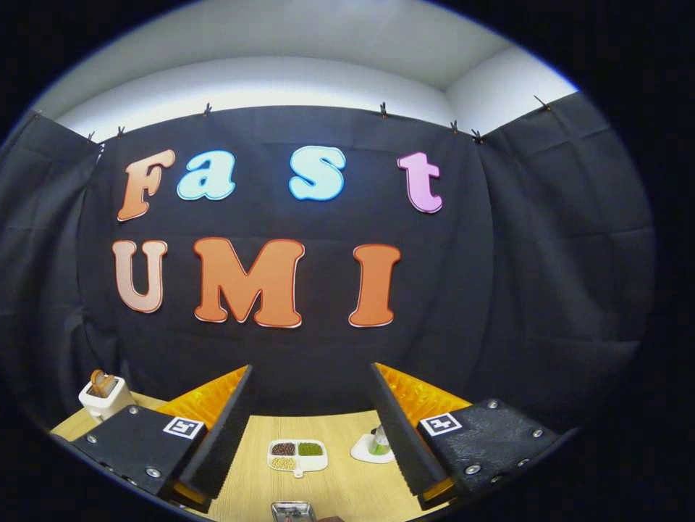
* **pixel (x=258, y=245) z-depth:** 66.4 centimeters.
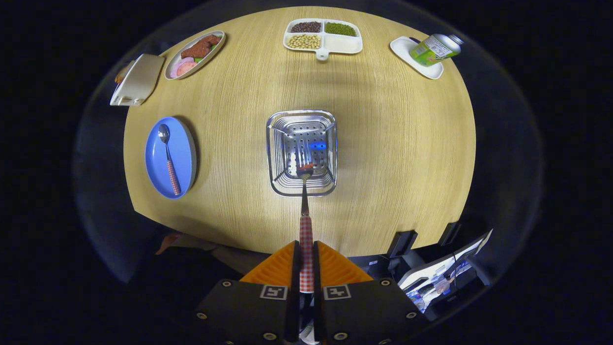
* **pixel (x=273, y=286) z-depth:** 6.3 centimeters.
